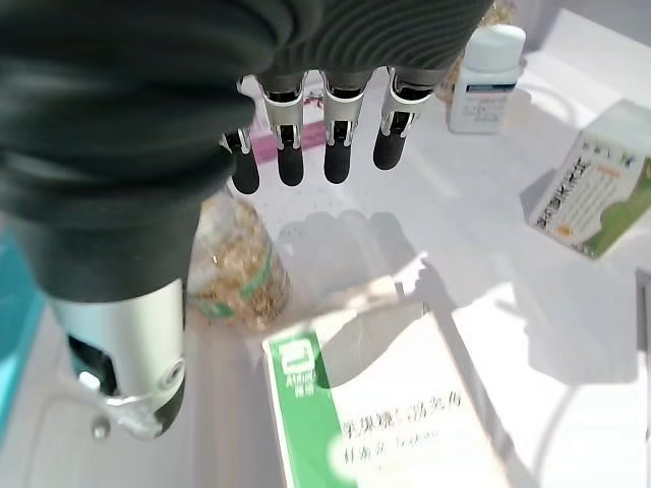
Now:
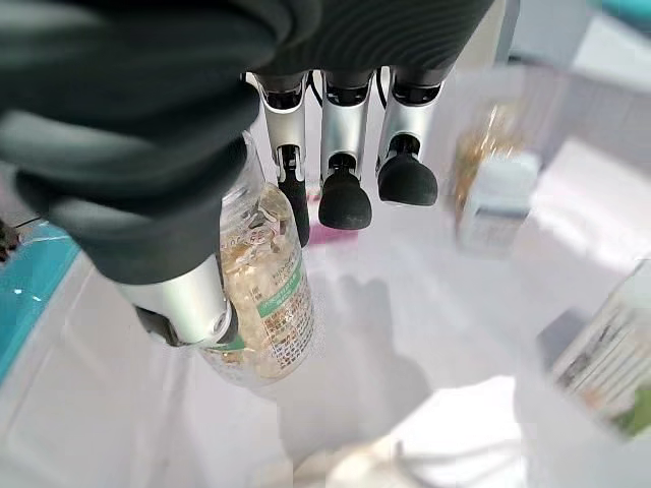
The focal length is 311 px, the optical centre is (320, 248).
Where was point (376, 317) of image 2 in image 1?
[378, 202]
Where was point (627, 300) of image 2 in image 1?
[593, 137]
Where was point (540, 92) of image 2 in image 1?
out of view
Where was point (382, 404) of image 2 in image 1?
[389, 264]
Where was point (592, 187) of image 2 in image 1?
[580, 55]
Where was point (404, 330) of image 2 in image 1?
[403, 209]
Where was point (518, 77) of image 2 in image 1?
out of view
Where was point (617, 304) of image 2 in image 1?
[585, 143]
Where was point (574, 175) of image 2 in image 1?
[562, 45]
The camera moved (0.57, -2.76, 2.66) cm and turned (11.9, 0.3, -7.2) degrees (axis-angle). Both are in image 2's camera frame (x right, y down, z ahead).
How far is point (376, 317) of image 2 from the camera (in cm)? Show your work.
Same point in image 1: (378, 202)
Lens distortion: small
With the camera's turn undone = (378, 202) rotated by (-11.9, -0.3, 7.2) degrees = (377, 274)
Parallax in y = 274 - 317 = -43 px
Pixels from centre = 274 - 248 = 26 px
Depth = (focal length * move down - pixels from centre * move ahead) / parallax = (311 * (-2.76) - 26 * 2.66) / (-43) = (-858.36 - 69.16) / (-43) = -927.52 / (-43) = 21.6 cm
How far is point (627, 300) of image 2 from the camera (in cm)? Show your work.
Same point in image 1: (593, 137)
Lens distortion: small
With the camera's turn undone = (593, 137) rotated by (-11.9, -0.3, 7.2) degrees = (587, 239)
Parallax in y = 239 - 300 = -61 px
Pixels from centre = 239 - 248 = -9 px
Depth = (focal length * move down - pixels from centre * move ahead) / parallax = (311 * (-2.76) - (-9) * 2.66) / (-61) = (-858.36 - (-23.94)) / (-61) = -834.42 / (-61) = 13.7 cm
